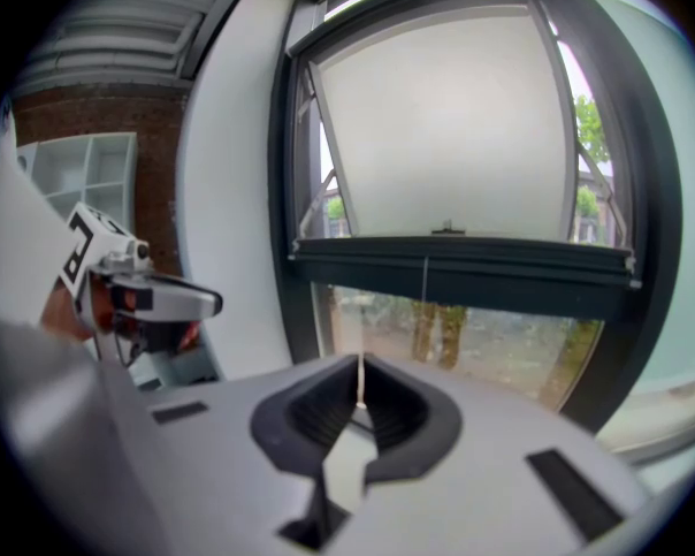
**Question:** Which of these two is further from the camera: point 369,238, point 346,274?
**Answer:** Point 346,274.

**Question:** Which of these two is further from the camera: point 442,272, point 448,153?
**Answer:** Point 448,153.

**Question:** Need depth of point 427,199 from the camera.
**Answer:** 0.522 m.

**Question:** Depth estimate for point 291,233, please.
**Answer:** 0.510 m.

